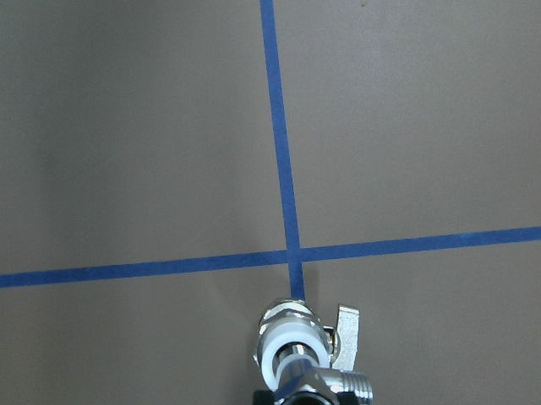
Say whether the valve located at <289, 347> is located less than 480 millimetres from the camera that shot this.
yes

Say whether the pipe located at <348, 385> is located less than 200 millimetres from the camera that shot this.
yes

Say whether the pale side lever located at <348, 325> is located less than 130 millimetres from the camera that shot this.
no

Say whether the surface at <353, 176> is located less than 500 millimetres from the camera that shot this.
yes

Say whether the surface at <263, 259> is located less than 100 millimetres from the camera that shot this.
no

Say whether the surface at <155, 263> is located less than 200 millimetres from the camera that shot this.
no

